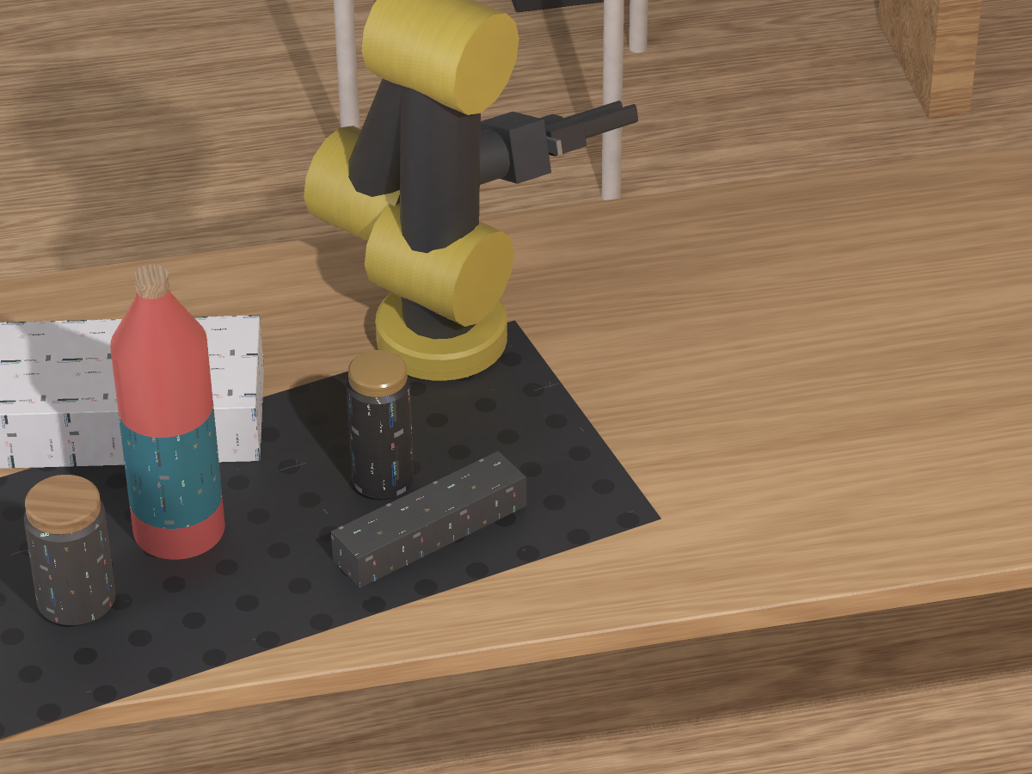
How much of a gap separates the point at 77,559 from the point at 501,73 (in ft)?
2.01

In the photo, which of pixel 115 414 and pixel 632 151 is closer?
pixel 115 414

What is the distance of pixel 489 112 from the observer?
4684mm

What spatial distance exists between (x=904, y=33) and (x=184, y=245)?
3.755ft

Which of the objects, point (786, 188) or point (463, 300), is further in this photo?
point (786, 188)

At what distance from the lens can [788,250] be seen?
3.31m

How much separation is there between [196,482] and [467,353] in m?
0.36

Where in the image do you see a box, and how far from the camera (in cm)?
[428,519], 294.1 cm

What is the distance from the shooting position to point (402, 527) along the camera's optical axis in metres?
2.93

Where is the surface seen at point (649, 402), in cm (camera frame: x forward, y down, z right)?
(312.5, 1.6, 13.4)

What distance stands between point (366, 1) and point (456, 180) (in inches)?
76.20

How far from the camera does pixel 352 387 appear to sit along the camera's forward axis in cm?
294.0

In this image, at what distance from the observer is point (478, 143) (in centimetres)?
303.3

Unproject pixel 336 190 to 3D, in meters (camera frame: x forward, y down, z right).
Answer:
(3.148, -0.198, -0.181)

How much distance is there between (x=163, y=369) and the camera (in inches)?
110.54

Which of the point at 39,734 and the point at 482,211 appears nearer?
the point at 39,734

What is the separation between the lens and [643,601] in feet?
9.55

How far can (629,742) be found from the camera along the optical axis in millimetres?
3713
